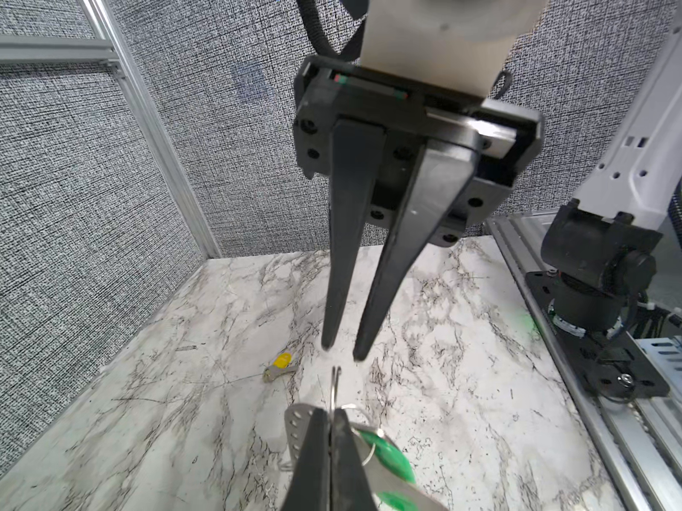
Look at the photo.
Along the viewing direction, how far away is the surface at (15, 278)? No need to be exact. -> It's 42 cm away.
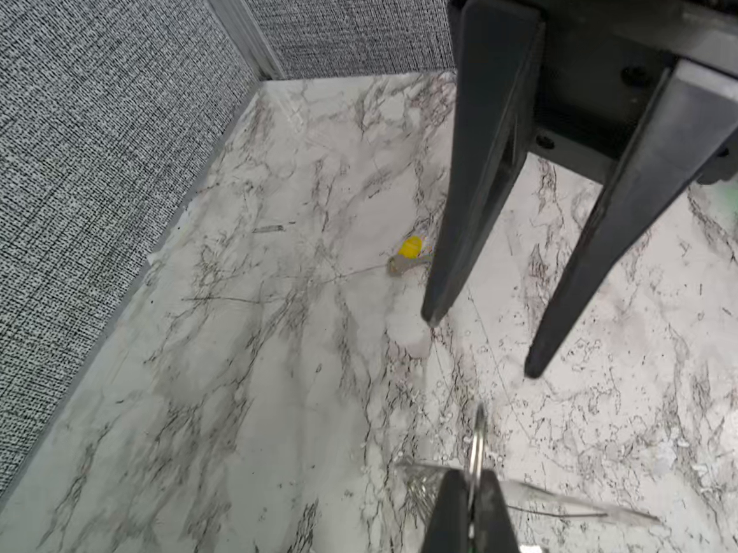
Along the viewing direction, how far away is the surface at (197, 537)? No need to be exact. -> It's 42 cm away.
